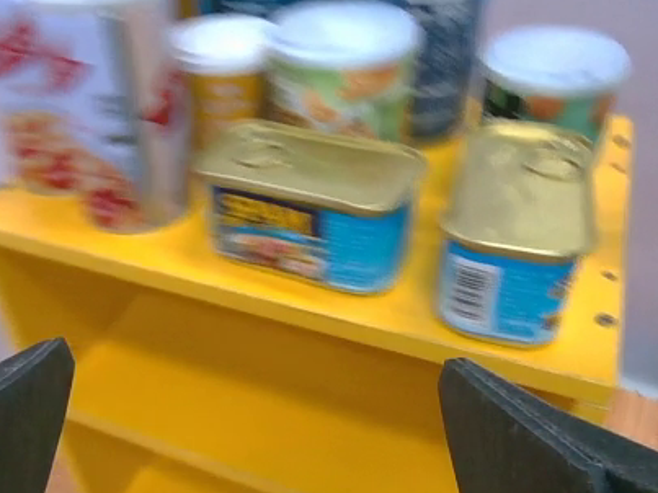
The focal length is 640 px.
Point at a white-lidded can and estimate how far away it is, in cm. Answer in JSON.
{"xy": [103, 8], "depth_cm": 26.8}
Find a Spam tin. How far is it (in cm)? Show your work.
Location: (306, 204)
Edge pixels: (206, 181), (410, 226)
Apparent size = sqrt((410 - 206)^2 + (226 - 181)^2) = 209 px
True size: about 9.3 cm
Depth = focal length * true size / apparent size = 640 * 9.3 / 209 = 28.5 cm
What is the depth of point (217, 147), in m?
0.31
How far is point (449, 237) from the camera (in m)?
0.24
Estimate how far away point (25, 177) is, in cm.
37.3
